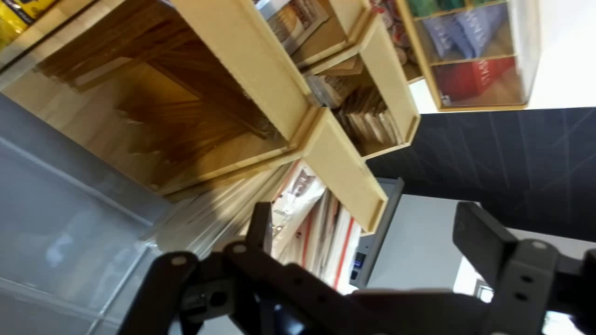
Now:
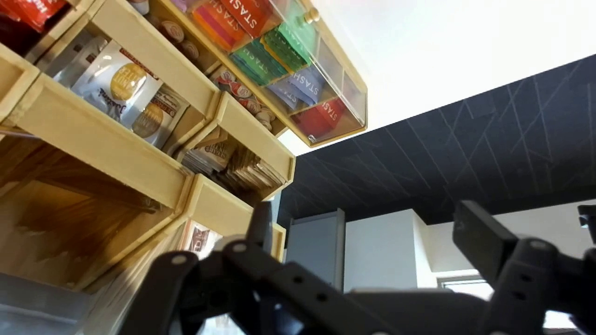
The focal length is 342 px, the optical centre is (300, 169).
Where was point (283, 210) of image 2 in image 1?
hidden
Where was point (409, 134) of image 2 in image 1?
[512, 124]
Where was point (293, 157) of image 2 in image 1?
[417, 116]
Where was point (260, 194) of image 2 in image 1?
[364, 148]
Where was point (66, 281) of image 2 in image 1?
[151, 181]
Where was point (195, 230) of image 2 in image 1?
[302, 172]
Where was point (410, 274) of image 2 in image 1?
[453, 266]
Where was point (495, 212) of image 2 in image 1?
[572, 236]
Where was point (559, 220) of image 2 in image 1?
out of view
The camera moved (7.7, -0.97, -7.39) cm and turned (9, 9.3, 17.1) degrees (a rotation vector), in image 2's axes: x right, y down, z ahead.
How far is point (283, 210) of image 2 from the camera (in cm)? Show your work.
Same point in image 1: hidden, so can't triangulate
Estimated depth ≈ 324.7 cm
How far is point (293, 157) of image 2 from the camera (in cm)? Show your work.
Same point in image 1: (417, 116)
Lens distortion: small
Without the rotation = (417, 116) rotated by (-9, -9.3, -17.1) degrees = (345, 148)
Parallax in x = 345 - 293 = 52 px
Pixels from centre = 345 - 300 = 45 px
Depth = (focal length × move right - pixels from centre × move ahead) / parallax = (342 × 7.7 - 45 × (-7.39)) / 52 = (2633.4 - (-332.55)) / 52 = 2965.95 / 52 = 57.0 cm
